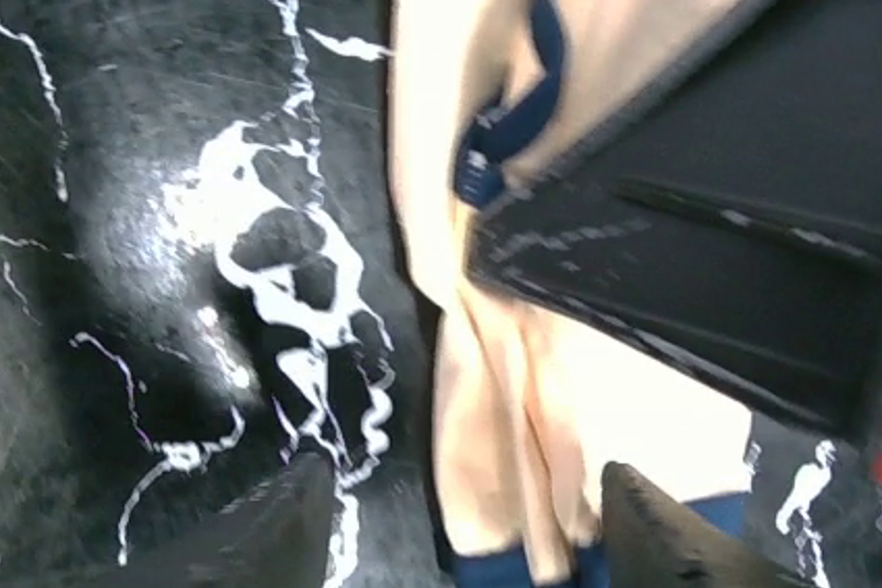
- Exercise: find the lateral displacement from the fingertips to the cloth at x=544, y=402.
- Right 0.015m.
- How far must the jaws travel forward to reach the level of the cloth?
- Approx. 0.026m.
